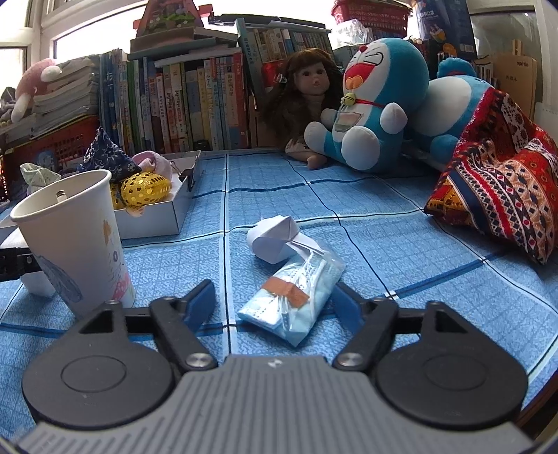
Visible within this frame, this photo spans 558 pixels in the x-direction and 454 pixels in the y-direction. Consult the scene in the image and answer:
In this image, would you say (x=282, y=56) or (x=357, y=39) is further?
(x=282, y=56)

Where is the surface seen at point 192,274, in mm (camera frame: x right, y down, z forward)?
(-63, 38, 185)

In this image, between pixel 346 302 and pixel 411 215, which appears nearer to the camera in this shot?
pixel 346 302

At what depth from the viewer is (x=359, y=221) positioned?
249mm

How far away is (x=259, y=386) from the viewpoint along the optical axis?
0.157ft

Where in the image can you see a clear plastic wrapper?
(293, 300)

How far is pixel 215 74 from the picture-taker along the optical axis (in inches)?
20.21

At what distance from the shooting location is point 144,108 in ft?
1.667

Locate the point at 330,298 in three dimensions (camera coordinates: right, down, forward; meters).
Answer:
(0.035, 0.049, 0.163)

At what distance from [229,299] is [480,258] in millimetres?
217

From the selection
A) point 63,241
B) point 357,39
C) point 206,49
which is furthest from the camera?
point 206,49

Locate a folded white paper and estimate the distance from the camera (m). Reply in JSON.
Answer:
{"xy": [273, 241], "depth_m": 0.186}

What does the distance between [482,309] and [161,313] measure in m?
0.195

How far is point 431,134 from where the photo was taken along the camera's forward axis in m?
0.334

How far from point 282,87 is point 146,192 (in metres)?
0.341

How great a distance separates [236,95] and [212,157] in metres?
0.160

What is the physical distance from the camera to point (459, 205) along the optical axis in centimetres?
20.4

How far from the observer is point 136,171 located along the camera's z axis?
0.928ft

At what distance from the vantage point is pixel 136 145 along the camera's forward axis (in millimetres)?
539
